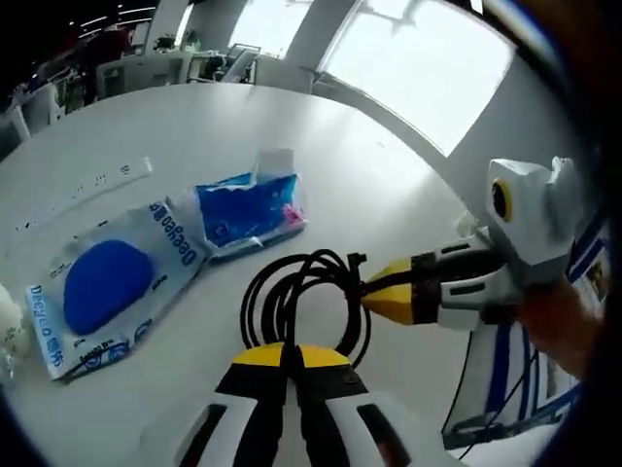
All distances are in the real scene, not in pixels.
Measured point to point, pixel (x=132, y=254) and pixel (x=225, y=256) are 10.9 centimeters apart.
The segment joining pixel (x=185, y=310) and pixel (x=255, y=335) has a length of 7.3 centimeters.
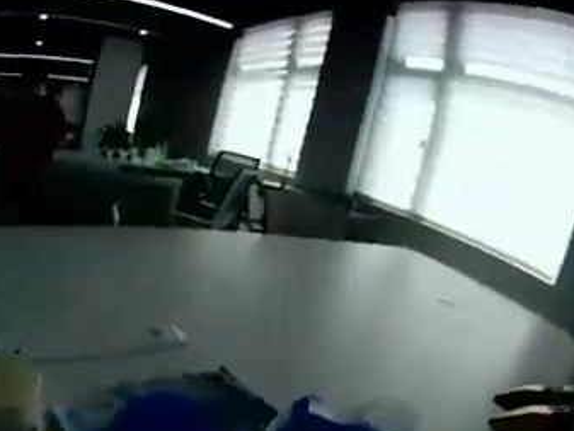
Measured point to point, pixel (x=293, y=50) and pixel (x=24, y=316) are 384.9 centimeters apart.
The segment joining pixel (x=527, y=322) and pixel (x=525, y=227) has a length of 133.3 centimeters.
